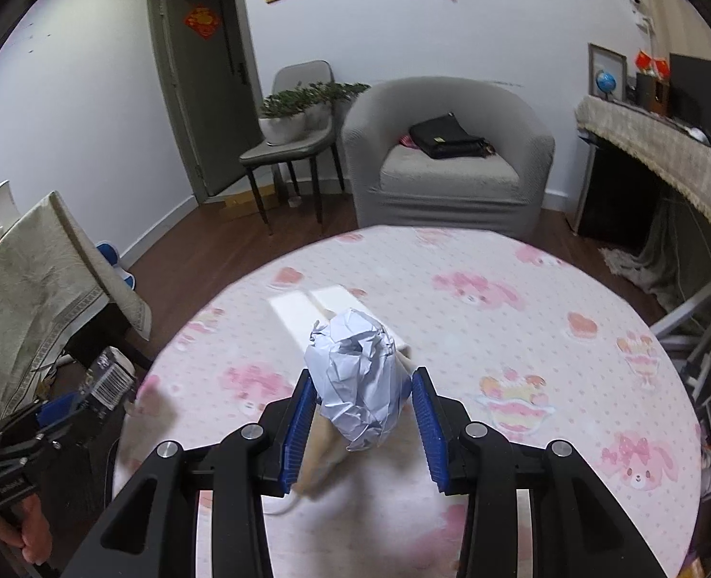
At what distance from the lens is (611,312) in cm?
19.7

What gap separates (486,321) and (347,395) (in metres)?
0.168

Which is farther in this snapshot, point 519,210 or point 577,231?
point 577,231

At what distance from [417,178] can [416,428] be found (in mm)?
884

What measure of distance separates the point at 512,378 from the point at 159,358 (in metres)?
0.304

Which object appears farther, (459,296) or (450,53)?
(450,53)

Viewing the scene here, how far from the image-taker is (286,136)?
120.7 cm

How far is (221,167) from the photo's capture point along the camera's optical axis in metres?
2.196

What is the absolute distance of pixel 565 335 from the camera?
19.2 centimetres

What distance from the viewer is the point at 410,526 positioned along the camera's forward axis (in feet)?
0.388

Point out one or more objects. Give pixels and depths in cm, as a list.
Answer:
- grey armchair [448,161]: 95.5 cm
- black bag [448,135]: 101.4 cm
- white box [311,311]: 18.6 cm

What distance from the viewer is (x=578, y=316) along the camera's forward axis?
203 mm

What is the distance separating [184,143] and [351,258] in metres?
2.287

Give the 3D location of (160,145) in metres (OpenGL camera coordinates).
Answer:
(-1.421, 1.057, -1.609)

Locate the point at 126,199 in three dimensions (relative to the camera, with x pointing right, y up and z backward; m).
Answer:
(-1.532, 0.609, -1.463)

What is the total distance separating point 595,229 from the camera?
1063 millimetres

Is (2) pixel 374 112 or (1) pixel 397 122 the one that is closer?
(2) pixel 374 112

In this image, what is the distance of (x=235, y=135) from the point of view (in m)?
2.230
